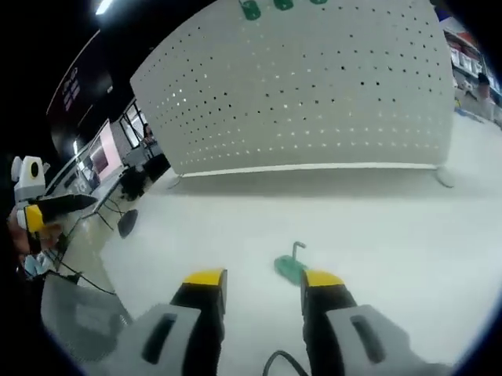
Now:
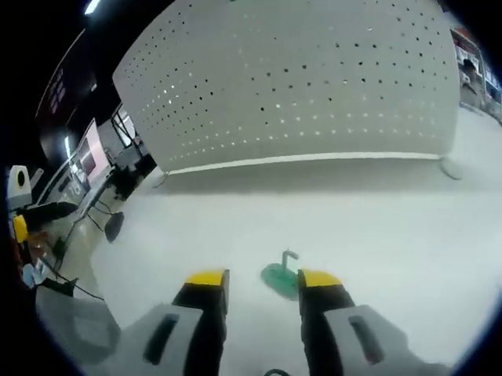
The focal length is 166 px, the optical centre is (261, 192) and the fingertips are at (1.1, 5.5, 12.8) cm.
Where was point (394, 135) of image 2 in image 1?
[392, 147]
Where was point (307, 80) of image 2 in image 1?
[315, 98]
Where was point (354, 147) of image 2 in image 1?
[356, 158]
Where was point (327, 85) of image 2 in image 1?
[333, 103]
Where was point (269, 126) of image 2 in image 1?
[278, 137]
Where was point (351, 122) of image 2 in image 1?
[353, 136]
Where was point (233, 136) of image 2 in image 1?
[246, 144]
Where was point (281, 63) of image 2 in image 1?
[292, 78]
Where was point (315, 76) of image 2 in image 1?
[322, 94]
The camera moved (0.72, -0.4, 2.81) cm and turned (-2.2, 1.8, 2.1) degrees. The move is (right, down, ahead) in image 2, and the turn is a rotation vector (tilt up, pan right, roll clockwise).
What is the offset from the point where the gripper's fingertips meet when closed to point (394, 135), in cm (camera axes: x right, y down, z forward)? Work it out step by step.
Same point in image 1: (392, 147)
Lens distortion: too large to triangulate
Depth: about 18.3 cm
Right of the camera: about 20.3 cm
Down from the camera: about -8.8 cm
From the fingertips = (right, down, depth) - fingertips = (20.3, -8.8, 18.3) - (1.1, 5.5, 12.8) = (19.2, -14.3, 5.5) cm
Between the fingers? no
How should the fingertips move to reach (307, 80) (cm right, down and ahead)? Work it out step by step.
Same point in image 1: (315, 98)
Lens distortion: too large to triangulate
Depth: about 17.9 cm
Right of the camera: about 6.1 cm
Down from the camera: about -15.0 cm
From the fingertips = (right, down, depth) - fingertips = (6.1, -15.0, 17.9) - (1.1, 5.5, 12.8) = (5.0, -20.5, 5.1) cm
Between the fingers? no
